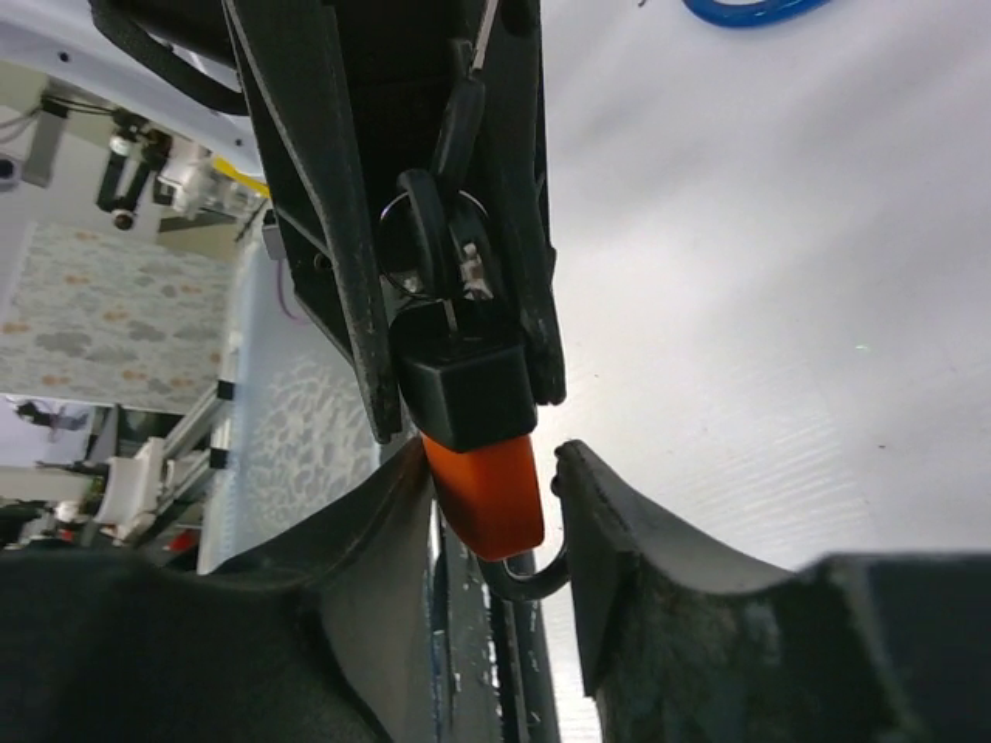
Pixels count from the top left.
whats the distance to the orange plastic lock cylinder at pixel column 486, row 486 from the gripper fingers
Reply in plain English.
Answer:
Around 1.6 inches to the orange plastic lock cylinder at pixel column 486, row 486.
